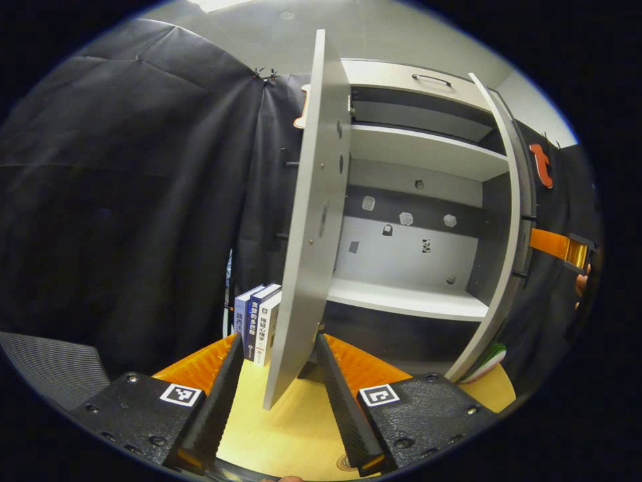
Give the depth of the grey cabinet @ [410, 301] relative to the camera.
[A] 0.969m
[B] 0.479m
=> B
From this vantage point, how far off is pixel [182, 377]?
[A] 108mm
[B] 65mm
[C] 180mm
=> B
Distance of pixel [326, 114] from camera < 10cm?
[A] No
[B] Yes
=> A
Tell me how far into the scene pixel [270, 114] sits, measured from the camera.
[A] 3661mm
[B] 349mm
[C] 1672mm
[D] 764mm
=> D
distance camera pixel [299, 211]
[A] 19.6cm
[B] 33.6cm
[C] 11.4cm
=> A
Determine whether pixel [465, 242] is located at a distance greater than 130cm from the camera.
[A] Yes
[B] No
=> B
